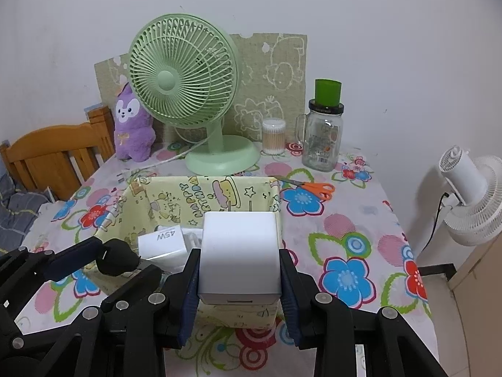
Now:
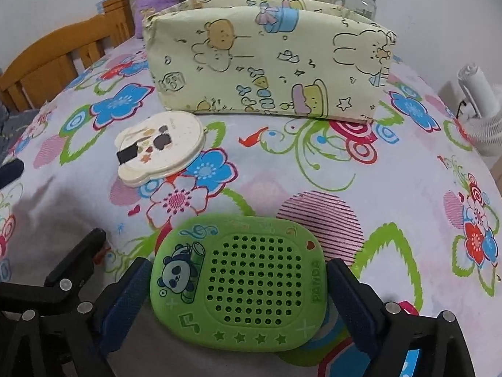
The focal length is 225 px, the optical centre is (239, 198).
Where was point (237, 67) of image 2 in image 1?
hidden
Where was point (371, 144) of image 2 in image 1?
[265, 349]
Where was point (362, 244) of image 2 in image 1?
out of view
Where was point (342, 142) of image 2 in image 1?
[237, 350]
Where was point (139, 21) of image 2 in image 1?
[117, 144]
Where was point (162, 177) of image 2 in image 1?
hidden
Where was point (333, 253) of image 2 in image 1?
out of view
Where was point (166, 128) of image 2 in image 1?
hidden
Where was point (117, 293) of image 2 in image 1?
on the gripper
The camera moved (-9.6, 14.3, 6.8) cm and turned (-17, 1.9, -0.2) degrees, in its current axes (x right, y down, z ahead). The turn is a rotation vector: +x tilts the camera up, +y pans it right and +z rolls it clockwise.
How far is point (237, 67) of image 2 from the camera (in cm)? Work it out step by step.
Same point in image 1: hidden, so can't triangulate
Estimated depth ≈ 14.9 cm
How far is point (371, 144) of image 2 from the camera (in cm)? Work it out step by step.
Same point in image 1: (265, 349)
Lens distortion: too large to triangulate
Estimated depth ≈ 17.0 cm
